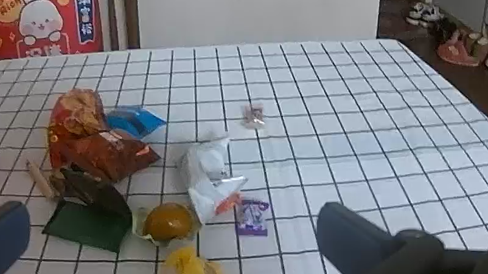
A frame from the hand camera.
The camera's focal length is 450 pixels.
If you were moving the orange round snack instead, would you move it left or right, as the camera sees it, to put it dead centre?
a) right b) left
a)
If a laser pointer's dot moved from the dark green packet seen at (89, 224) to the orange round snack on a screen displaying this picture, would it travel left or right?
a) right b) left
a)
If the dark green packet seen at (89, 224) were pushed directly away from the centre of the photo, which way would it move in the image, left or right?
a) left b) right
a)
